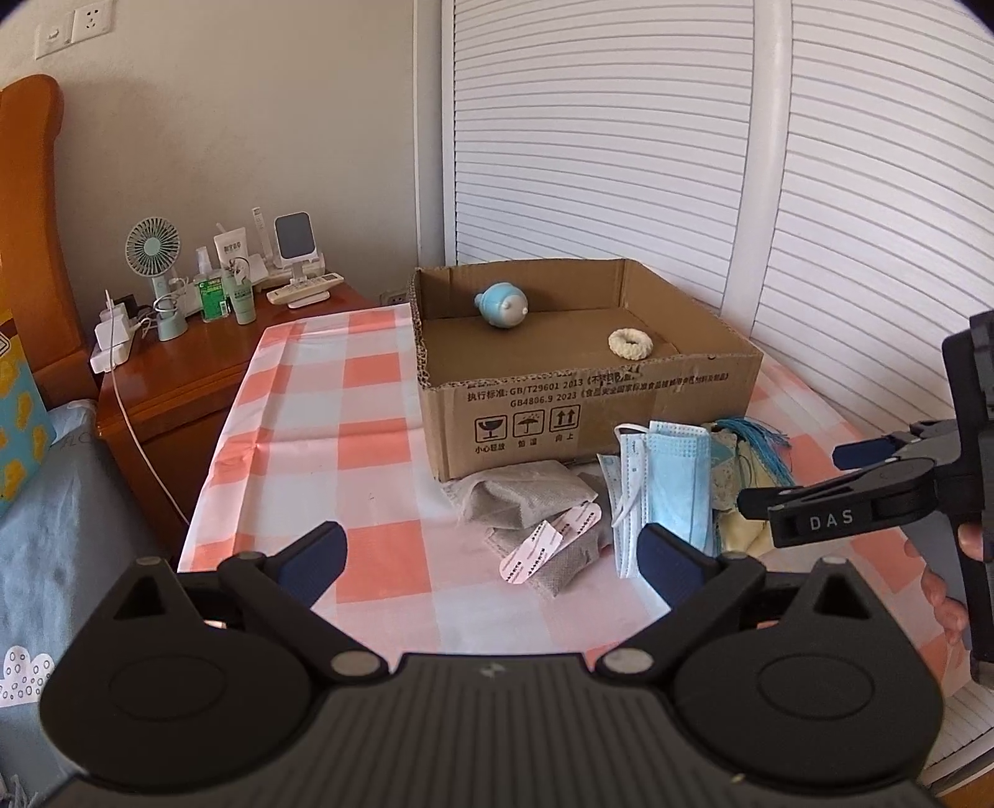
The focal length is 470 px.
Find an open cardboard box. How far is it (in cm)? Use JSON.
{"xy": [584, 411], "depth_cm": 30.1}
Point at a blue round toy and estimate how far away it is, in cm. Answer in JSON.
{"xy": [502, 305], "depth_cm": 45.0}
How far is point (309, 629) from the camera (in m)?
0.068
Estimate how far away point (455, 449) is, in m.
0.298
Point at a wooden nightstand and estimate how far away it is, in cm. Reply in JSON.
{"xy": [181, 373], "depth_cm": 55.3}
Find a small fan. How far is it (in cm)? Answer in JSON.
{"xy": [153, 249], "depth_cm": 57.4}
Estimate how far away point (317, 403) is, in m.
0.391
